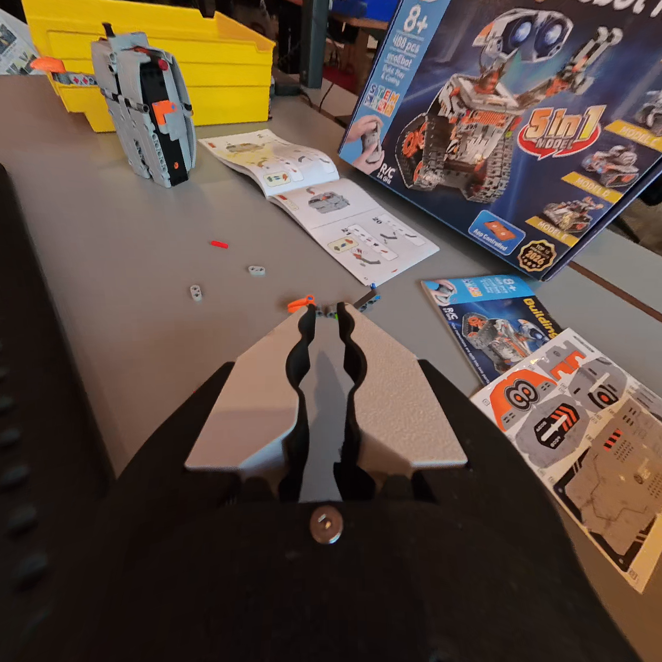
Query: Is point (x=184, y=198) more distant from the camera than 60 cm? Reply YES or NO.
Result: NO
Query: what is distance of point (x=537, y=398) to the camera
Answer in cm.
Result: about 22.7 cm
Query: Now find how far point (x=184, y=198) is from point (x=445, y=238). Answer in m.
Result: about 0.321 m
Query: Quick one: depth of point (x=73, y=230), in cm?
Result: about 26.5 cm
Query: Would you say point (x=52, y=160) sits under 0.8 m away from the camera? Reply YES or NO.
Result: YES
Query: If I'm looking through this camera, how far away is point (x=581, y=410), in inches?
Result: about 8.9 in
